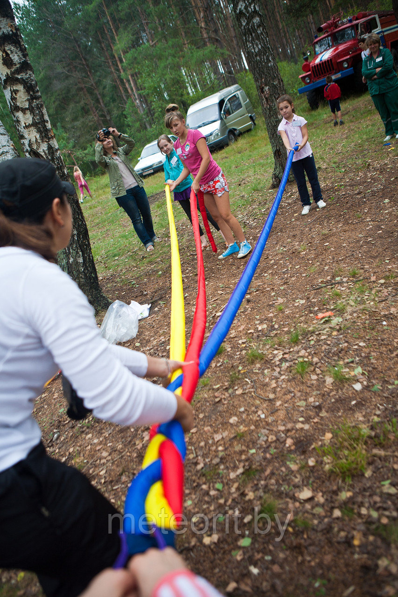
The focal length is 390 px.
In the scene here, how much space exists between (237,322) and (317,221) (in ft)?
8.82

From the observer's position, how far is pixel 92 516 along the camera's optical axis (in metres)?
1.27

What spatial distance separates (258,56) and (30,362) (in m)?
8.39

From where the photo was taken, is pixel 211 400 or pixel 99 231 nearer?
pixel 211 400

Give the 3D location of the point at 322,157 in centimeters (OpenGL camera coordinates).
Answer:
(297, 339, -943)

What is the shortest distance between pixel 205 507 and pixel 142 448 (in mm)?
805

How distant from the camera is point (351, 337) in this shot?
3.29 metres

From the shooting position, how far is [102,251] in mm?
9227

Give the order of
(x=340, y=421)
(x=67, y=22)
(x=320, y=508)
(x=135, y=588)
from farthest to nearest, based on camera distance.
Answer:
(x=67, y=22) → (x=340, y=421) → (x=320, y=508) → (x=135, y=588)

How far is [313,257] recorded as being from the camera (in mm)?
4996

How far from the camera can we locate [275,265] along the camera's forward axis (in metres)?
5.24

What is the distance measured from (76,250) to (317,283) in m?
3.07

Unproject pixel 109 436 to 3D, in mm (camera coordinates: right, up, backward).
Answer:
(-747, -1150, -3262)

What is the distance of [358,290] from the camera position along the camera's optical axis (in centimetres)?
391

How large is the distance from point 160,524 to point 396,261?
3.85 m

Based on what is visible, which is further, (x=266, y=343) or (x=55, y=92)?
(x=55, y=92)

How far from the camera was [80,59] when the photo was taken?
34.5 metres

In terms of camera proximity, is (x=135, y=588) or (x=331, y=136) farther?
(x=331, y=136)

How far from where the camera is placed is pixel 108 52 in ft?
112

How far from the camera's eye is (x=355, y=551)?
1.80 meters

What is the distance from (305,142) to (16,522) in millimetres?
5875

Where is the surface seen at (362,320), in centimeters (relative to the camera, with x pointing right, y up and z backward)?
(144, -19, -345)

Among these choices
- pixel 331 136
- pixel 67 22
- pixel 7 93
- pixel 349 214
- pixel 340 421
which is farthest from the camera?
pixel 67 22
